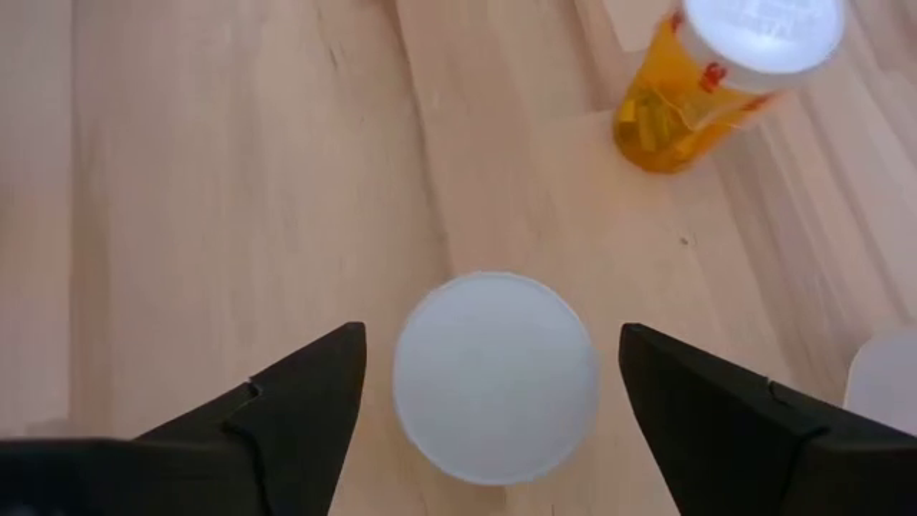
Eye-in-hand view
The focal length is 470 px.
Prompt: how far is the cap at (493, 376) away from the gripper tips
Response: 1.0 cm, roughly.

